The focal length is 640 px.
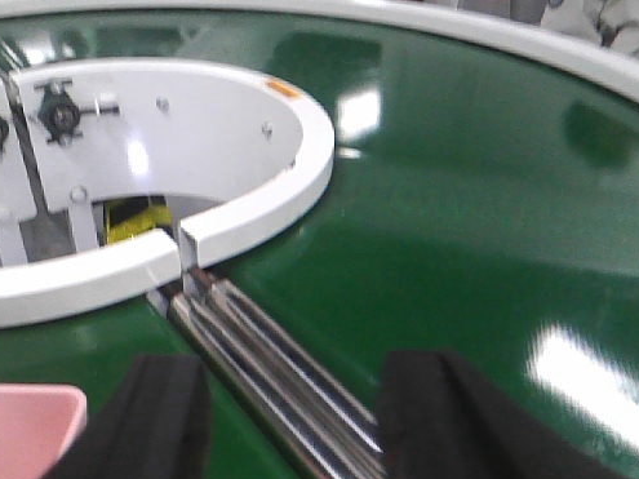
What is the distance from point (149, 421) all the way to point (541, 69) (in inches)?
45.36

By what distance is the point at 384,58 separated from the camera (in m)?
1.168

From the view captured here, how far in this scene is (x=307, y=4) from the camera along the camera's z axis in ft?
4.663

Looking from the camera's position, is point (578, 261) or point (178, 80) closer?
point (578, 261)

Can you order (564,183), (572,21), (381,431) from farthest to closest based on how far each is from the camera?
1. (572,21)
2. (564,183)
3. (381,431)

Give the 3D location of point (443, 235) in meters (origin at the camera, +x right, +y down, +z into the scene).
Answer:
(0.131, -0.004, 0.681)

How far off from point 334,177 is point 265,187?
0.448 ft

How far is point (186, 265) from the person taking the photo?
609 millimetres

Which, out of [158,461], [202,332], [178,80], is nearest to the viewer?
[158,461]

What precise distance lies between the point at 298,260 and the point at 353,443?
22.5 cm

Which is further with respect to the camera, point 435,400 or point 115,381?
point 115,381

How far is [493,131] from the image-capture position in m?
0.908

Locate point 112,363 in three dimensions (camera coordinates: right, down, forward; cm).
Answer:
(-16.4, 9.9, 50.5)

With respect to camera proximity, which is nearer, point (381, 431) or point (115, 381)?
point (381, 431)

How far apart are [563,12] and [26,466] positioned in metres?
1.575

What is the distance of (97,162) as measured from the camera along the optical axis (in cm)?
104.8

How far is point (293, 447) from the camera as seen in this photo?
17.78 inches

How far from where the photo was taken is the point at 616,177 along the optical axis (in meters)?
0.797

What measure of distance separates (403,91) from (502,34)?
314 mm

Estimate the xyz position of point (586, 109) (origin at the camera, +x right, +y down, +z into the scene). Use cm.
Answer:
(40.0, -19.7, 97.8)

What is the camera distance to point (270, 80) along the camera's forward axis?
3.129 ft

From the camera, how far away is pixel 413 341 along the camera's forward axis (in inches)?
21.43

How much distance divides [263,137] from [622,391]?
61.2 centimetres
